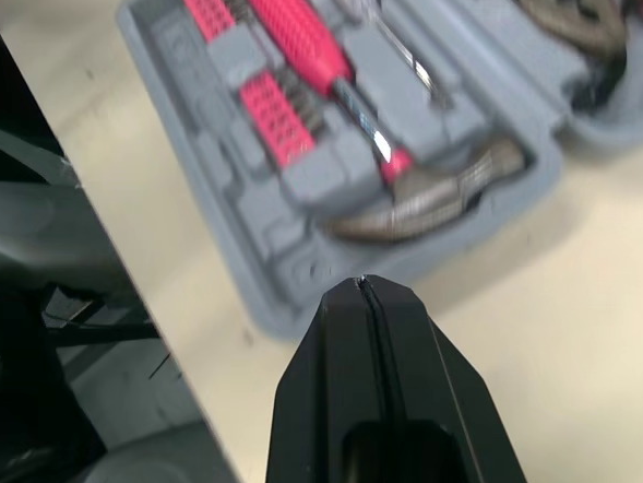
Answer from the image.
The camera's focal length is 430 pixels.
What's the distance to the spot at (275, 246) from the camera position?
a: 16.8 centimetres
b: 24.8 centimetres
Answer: a
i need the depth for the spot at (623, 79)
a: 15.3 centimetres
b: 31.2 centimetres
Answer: a
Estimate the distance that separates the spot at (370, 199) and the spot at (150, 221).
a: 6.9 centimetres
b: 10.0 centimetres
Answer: b
